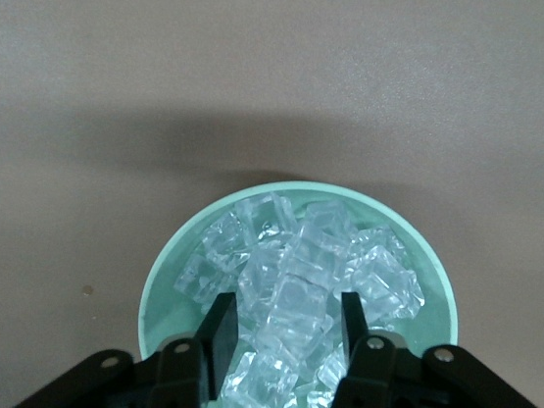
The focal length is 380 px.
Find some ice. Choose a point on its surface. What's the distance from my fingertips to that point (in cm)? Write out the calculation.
Where the fingertips would meet: pixel (287, 312), depth ≈ 16.4 cm
Ice: pixel (266, 216), depth ≈ 17.1 cm
Forward = object depth − fingertip depth = 17.1 − 16.4 = 0.7 cm
Right of the fingertips ≈ -1.0 cm
Down from the fingertips ≈ -4.1 cm
Distance = √(forward² + right² + down²) = √(0.7² + (-1.0)² + (-4.1)²) = 4.3 cm
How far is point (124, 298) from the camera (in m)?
0.22
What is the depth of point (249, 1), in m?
0.19
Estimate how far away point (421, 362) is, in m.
0.11
